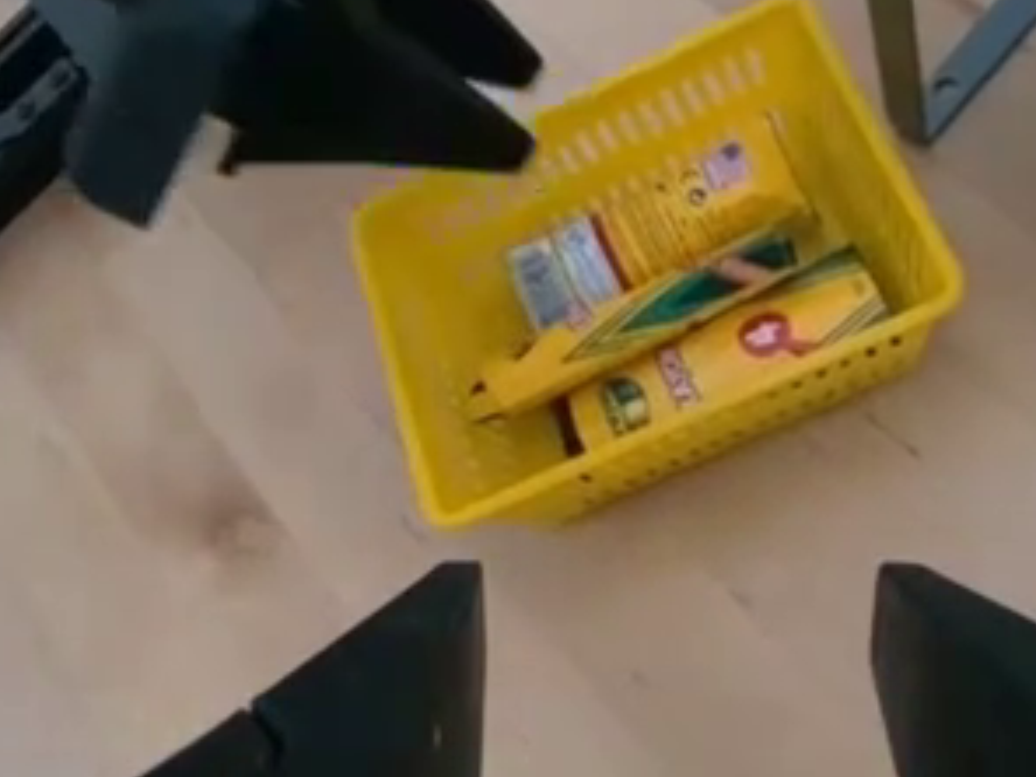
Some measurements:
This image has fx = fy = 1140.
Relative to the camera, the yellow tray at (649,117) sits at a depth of 0.351 m.
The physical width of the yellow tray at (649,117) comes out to 0.153 m.
